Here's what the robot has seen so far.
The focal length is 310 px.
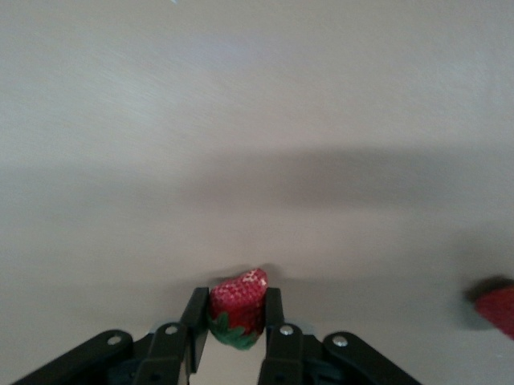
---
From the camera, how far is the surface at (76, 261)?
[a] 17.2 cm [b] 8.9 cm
a
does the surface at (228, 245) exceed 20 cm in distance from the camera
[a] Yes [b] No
b
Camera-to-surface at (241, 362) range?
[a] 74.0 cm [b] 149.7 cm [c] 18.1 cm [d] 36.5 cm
c
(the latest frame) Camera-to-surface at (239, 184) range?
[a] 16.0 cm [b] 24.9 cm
a
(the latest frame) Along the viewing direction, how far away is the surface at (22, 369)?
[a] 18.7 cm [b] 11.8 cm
a
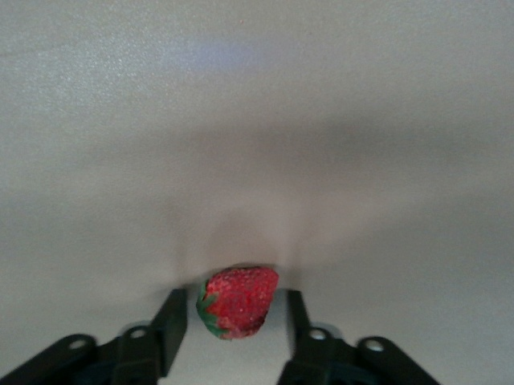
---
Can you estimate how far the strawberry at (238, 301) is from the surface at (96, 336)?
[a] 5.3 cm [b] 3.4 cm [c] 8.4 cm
c
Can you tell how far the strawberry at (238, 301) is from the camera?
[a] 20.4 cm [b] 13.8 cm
b
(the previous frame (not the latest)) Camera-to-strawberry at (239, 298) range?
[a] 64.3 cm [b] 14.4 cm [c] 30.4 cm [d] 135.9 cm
b
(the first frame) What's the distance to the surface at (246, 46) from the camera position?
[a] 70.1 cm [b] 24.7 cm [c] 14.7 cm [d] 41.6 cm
c
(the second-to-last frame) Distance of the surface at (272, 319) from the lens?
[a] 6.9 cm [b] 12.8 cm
b
